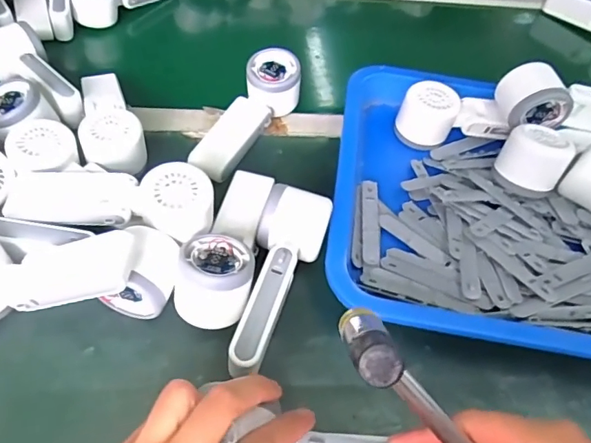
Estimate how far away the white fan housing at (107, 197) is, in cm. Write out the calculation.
Opposite edges: (11, 184), (213, 212)
Real size ≈ 16.7 cm
Size in the image = sqrt((213 - 11)^2 + (212 - 184)^2) = 204 px
Focal length ≈ 480 px
Distance from the camera = focal length * real size / size in the image = 480 * 16.7 / 204 = 39.3 cm
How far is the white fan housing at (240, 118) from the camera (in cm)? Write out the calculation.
Opposite edges: (291, 52), (212, 179)
Real size ≈ 15.8 cm
Size in the image = sqrt((291 - 212)^2 + (179 - 52)^2) = 150 px
Distance from the camera = focal length * real size / size in the image = 480 * 15.8 / 150 = 50.6 cm
